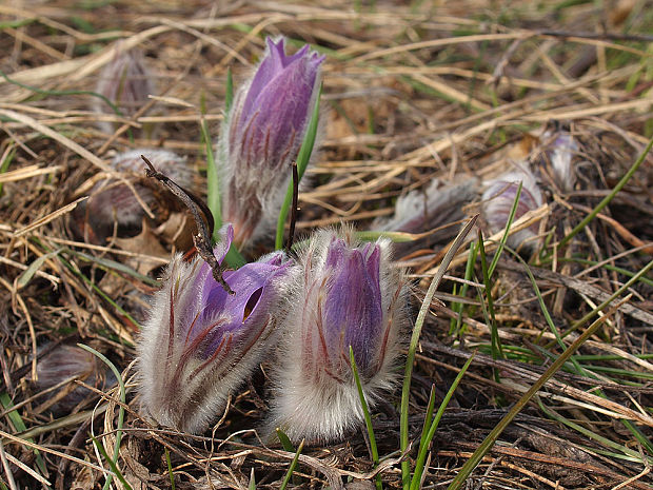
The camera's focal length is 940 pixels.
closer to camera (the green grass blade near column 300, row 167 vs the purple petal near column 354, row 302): purple petal
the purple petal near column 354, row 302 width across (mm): 14
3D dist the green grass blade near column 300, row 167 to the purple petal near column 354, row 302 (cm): 7
